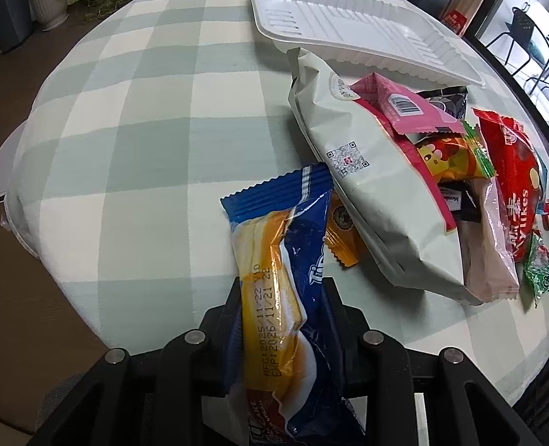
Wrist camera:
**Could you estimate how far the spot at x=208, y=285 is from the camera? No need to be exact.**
141 millimetres or so.

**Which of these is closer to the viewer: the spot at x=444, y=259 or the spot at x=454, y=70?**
That's the spot at x=444, y=259.

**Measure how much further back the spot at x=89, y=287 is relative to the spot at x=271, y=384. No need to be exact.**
The spot at x=89, y=287 sits 39 millimetres further back.

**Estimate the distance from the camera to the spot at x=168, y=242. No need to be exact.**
The camera is 148 millimetres from the spot at x=168, y=242.

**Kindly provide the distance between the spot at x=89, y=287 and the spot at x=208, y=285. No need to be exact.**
approx 75 millimetres

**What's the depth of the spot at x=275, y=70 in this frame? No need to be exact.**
Maybe 219 millimetres.

